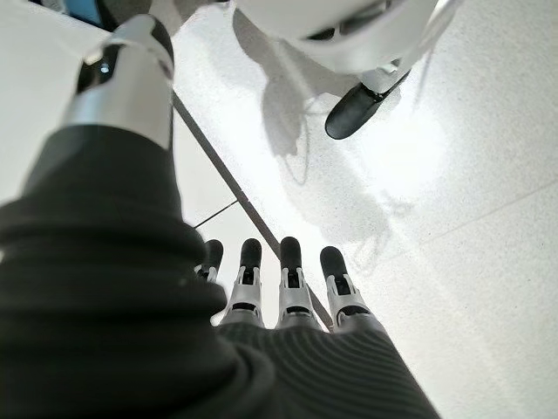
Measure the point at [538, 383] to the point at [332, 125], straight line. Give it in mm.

About 659 mm.

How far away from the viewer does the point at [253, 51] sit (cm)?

It's 56.3 cm away.

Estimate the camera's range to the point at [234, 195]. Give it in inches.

About 23.3 in from the camera.

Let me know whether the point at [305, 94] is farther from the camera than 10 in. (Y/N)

Y

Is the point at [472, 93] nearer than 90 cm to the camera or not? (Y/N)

Y

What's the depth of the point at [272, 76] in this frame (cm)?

Looks like 56.3 cm.

